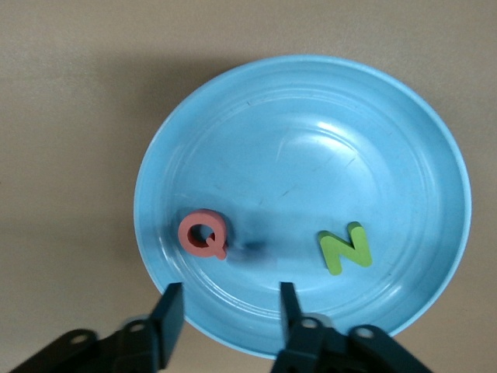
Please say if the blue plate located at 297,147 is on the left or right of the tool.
Right
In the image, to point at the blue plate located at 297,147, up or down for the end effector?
Up
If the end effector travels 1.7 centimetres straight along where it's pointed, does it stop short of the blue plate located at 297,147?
Yes
